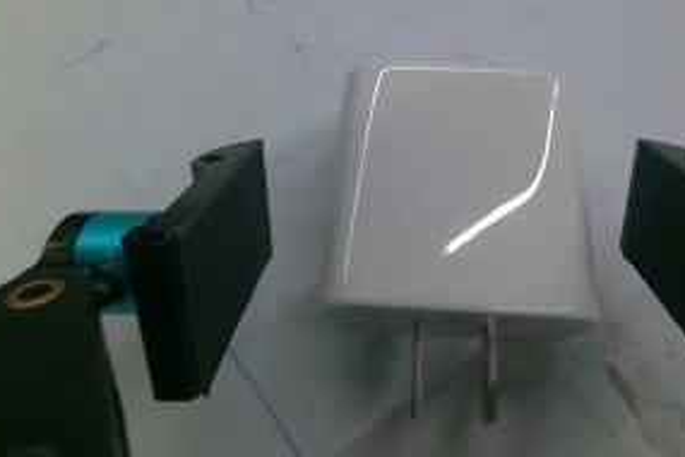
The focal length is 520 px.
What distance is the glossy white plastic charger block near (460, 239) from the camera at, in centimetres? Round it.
around 9 centimetres
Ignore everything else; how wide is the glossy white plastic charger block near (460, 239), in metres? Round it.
around 0.04 metres
